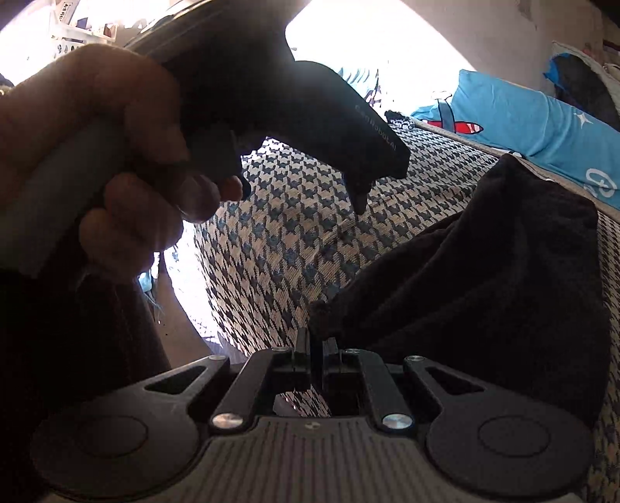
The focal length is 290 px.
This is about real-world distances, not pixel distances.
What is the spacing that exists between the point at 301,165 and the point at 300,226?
0.11 meters

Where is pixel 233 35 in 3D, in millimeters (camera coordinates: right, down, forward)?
(-30, -91, 82)

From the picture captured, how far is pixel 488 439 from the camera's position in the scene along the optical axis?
0.04 metres

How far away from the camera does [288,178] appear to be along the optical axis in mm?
283

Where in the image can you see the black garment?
(484,271)

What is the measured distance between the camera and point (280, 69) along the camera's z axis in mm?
107

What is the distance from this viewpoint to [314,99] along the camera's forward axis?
12.0 cm

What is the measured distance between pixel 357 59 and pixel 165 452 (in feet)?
2.35

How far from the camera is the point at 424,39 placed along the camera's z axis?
0.71 m

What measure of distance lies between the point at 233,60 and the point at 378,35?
0.91 metres

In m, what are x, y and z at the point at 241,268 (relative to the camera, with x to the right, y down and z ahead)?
(-0.063, 0.000, 0.255)

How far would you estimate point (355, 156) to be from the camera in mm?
151

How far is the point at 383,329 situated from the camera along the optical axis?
0.17 meters

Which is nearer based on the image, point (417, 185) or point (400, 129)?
point (417, 185)

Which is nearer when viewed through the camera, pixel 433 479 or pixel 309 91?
pixel 433 479

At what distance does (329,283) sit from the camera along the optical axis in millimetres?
199

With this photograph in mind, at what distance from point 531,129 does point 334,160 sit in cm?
54.7

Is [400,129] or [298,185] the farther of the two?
[400,129]
